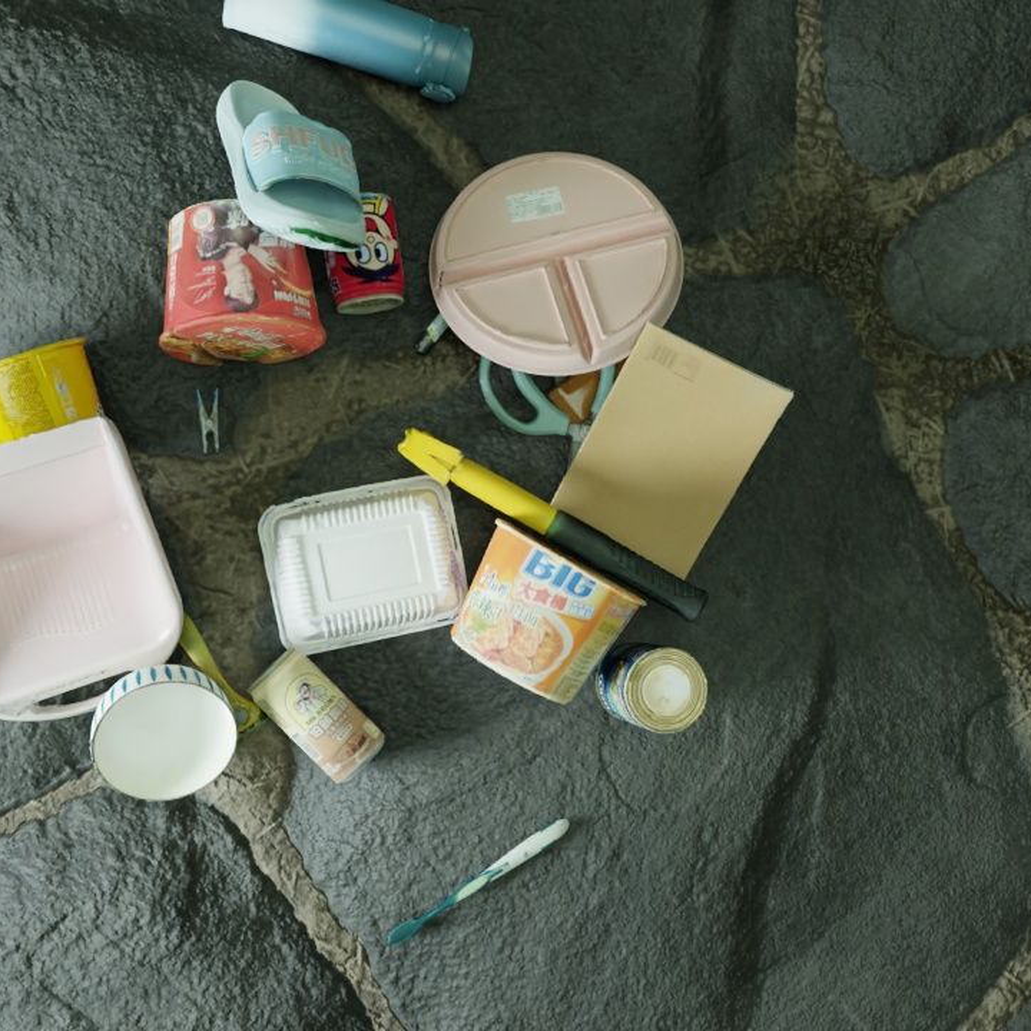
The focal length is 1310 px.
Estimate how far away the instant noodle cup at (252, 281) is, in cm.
110.9
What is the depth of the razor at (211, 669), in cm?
113.8
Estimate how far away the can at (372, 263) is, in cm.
115.8
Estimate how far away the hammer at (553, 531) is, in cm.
114.1
